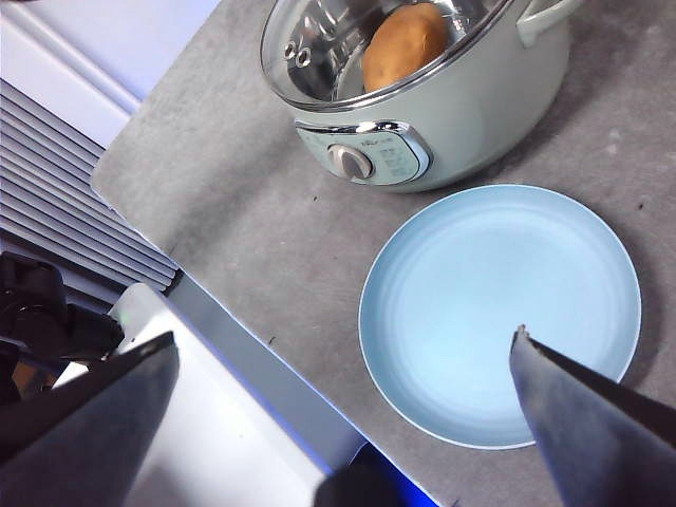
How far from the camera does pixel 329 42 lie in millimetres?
457

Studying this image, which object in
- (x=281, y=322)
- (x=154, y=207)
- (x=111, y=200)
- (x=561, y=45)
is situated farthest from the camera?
(x=111, y=200)

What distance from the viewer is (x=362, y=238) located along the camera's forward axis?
460 mm

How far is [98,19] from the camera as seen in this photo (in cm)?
124.4

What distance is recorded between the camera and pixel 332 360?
1.375 ft

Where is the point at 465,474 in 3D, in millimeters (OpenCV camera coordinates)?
(81, 153, 328)

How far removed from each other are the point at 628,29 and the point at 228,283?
451 millimetres

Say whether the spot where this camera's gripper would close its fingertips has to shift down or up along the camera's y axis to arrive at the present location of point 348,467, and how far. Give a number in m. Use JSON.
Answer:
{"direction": "down", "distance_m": 0.018}

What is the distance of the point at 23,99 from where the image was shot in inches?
48.61

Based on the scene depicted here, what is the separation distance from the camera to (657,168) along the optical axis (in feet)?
1.148

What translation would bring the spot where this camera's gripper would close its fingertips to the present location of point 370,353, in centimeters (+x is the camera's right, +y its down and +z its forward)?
(1.9, 5.5, 24.7)

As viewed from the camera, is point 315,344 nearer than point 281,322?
Yes

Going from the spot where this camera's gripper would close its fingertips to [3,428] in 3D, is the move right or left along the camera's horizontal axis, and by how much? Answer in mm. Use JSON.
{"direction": "left", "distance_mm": 57}

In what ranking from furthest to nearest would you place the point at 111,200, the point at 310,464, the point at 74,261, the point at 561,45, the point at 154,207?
the point at 74,261 > the point at 111,200 > the point at 154,207 > the point at 310,464 > the point at 561,45

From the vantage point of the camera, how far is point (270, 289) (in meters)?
0.491

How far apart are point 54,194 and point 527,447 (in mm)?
1457

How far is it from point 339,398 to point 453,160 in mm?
218

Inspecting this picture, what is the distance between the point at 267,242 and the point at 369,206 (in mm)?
125

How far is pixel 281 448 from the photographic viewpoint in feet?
1.372

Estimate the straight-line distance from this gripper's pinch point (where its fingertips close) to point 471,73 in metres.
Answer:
0.254

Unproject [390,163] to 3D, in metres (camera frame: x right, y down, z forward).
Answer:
(0.035, -0.070, 0.376)

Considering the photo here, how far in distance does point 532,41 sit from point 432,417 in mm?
272

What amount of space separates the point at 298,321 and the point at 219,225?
18.9 cm

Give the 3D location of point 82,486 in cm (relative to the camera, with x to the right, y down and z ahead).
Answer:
(-5.0, 4.4, 9.0)

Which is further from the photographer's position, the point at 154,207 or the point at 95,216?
the point at 95,216

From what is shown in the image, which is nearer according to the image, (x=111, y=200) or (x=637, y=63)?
(x=637, y=63)

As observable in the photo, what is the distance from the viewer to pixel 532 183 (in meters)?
0.395
